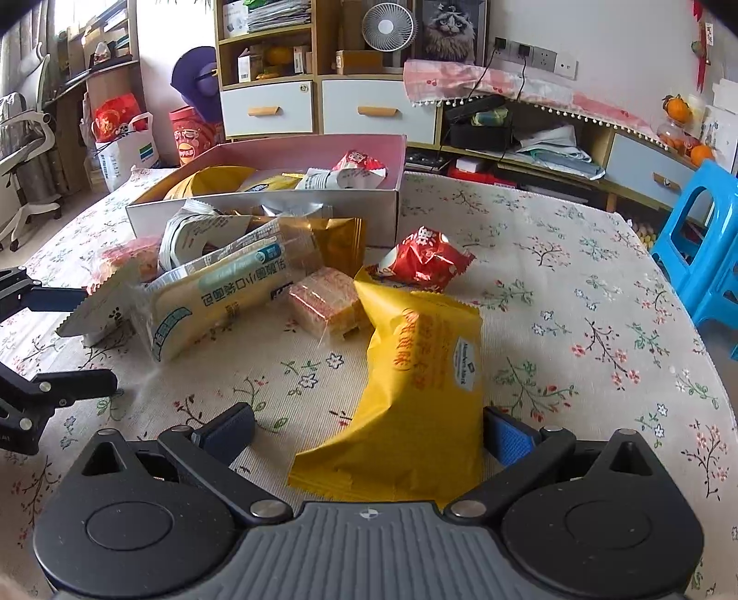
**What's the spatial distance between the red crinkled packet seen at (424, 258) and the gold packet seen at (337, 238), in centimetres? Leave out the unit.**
5.8

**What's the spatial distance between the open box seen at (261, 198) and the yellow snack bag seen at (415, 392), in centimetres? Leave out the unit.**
19.4

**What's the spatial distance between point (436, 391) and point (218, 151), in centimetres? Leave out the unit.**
43.0

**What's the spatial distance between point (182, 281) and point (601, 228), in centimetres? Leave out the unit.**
40.9

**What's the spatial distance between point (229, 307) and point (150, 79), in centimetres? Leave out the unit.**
190.6

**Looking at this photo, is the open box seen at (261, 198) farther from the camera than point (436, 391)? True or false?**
True.

